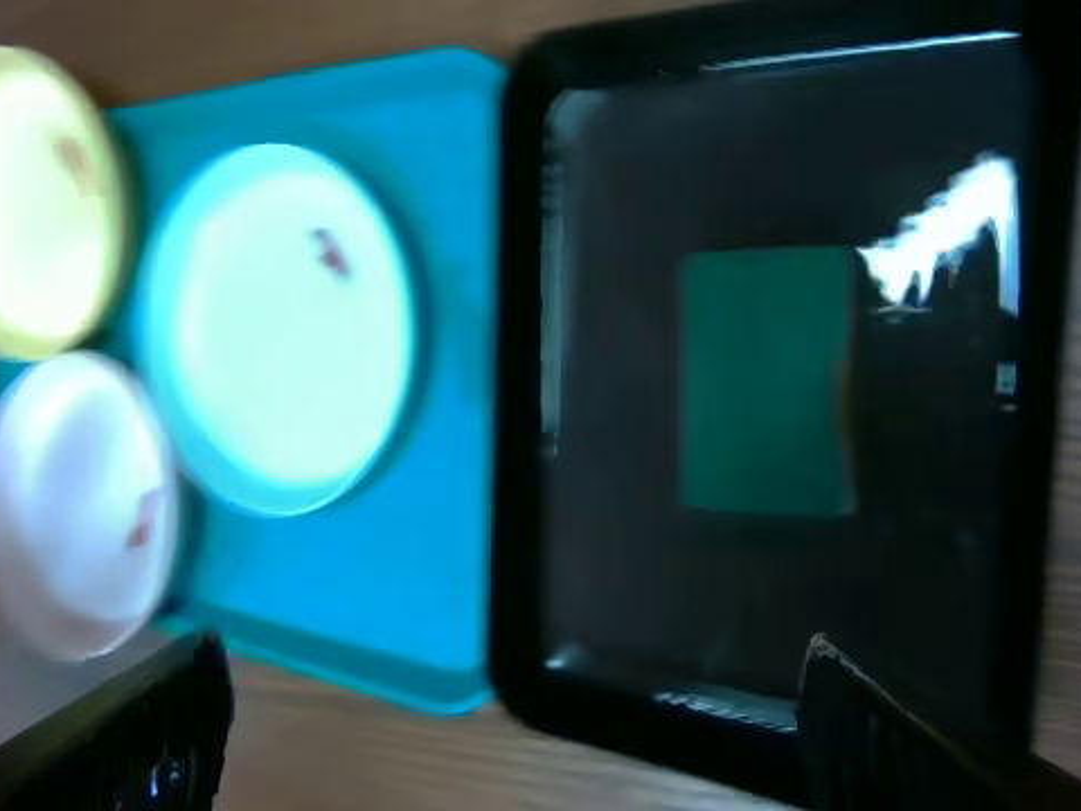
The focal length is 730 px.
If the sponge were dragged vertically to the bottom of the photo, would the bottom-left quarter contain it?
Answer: no
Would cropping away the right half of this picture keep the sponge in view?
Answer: no
